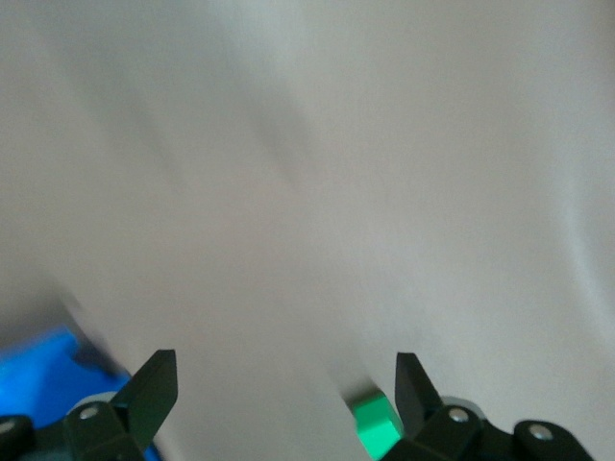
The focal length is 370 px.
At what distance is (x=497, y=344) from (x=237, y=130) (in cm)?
30.8

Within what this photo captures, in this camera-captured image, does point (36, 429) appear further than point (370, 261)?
No

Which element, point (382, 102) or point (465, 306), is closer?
point (382, 102)

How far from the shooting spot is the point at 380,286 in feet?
1.101

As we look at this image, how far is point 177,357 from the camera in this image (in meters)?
0.347

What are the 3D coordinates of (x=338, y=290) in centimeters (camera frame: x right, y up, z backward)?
(2.5, -5.0, -33.5)

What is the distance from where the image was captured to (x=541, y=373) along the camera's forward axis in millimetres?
361

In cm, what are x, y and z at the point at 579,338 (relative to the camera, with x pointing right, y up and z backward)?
(25.8, -10.0, -35.3)

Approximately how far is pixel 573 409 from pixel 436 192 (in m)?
0.267

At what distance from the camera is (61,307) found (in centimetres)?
33.8

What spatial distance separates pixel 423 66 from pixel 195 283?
0.864 ft

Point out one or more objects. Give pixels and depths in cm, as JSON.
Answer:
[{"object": "green cube", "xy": [375, 422], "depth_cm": 34.3}]

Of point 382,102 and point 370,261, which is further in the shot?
point 370,261

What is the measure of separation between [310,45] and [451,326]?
27.4cm

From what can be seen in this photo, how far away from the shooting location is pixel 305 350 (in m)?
0.348

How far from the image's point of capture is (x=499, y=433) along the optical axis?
104mm

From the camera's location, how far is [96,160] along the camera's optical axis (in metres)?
0.309

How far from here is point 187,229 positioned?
0.322 metres
